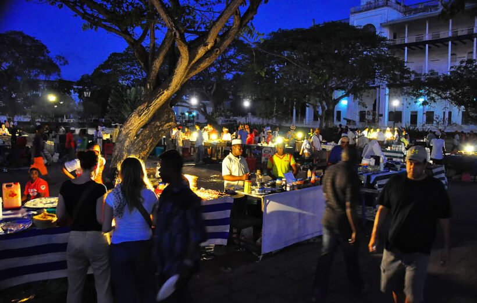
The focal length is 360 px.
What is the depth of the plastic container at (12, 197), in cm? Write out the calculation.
Endpoints: (11, 182), (11, 208)
Real size ≈ 34.9 cm
Apparent size = 208 - 182 = 26 px
Distance = focal length · real size / apparent size = 360 · 34.9 / 26 = 483.2 cm
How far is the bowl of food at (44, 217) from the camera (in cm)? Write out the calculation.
Endpoints: (32, 218), (57, 218)
Real size ≈ 28.3 cm
Apparent size = 57 - 32 = 25 px
Distance = focal length · real size / apparent size = 360 · 28.3 / 25 = 407.5 cm
